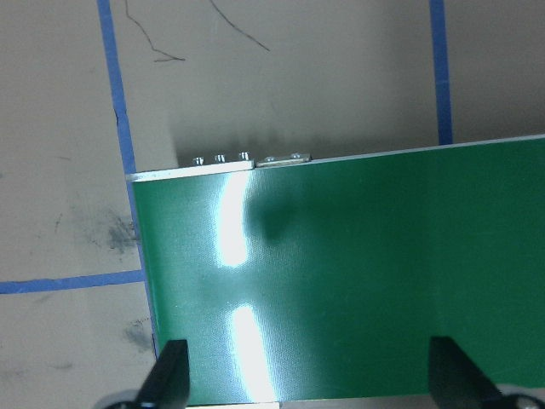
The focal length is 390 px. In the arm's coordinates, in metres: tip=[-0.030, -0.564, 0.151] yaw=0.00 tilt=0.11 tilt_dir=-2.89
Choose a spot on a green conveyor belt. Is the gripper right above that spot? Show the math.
Green conveyor belt: pixel (383, 272)
Spot straight below the gripper: (308, 281)
Error right in the picture: about 0.045 m
Error up in the picture: about 0.006 m
Picture right, in the arm's axes = (cos(yaw), sin(yaw)) = (cos(0.00), sin(0.00)) = (1.000, 0.000)
Picture up, in the arm's axes = (-sin(yaw), cos(yaw)) = (0.000, 1.000)
Move = error right * picture right + error up * picture up = 0.045 * (1.000, 0.000) + 0.006 * (0.000, 1.000) = (0.045, 0.006) m
New position = tip + move = (-0.030, -0.564) + (0.045, 0.006) = (0.015, -0.558) m
Distance to move = sqrt(0.045^2 + 0.006^2) = 0.045 m
Lined up (within 0.02 m)? 0.045 >= 0.02, so no
